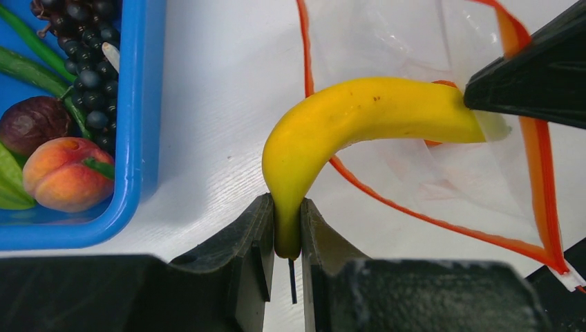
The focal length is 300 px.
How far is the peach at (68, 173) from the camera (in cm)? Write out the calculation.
Actual size ≈ 6.9 cm
Opposite edges: (68, 137), (68, 211)
Size in pixels = 211 − 137 = 74 px
Distance = focal length × actual size ÷ size in pixels = 300 × 6.9 ÷ 74 = 28.0 cm
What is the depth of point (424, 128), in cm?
16.3
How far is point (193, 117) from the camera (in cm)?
35.0
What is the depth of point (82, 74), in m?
0.276
